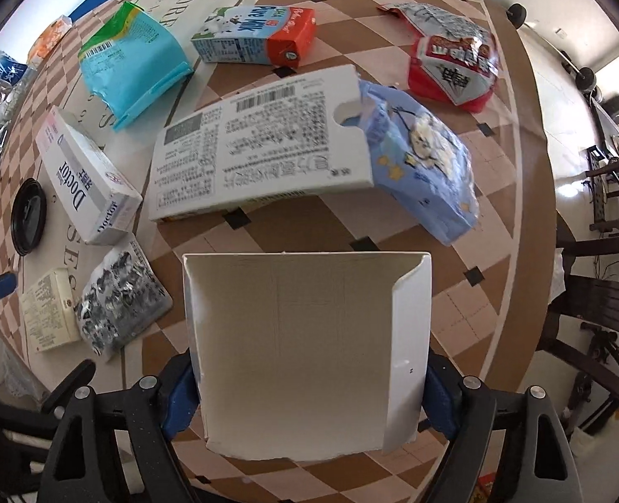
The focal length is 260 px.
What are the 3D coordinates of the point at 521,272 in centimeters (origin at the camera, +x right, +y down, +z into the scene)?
(17.0, 1.5, 15.3)

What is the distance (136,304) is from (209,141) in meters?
0.13

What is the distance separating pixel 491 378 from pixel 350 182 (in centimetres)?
19.0

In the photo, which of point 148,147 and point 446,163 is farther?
point 148,147

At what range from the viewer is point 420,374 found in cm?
7.9

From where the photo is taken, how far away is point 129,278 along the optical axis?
0.16 meters

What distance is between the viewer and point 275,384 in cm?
7.9

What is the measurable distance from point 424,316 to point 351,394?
0.04 metres

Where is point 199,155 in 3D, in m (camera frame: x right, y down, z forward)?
(-0.067, -0.059, 0.139)

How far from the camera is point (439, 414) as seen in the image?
0.07 meters

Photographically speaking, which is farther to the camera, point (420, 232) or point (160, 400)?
point (420, 232)

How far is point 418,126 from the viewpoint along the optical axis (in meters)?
0.12

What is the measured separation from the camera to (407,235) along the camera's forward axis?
0.16 m

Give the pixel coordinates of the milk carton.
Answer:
[256, 36]

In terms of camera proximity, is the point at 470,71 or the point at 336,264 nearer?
the point at 336,264

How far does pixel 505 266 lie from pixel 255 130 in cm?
19.6

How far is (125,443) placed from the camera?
15.7 cm

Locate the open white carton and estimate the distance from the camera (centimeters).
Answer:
[307,352], 7.8 centimeters

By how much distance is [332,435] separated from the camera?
76 millimetres
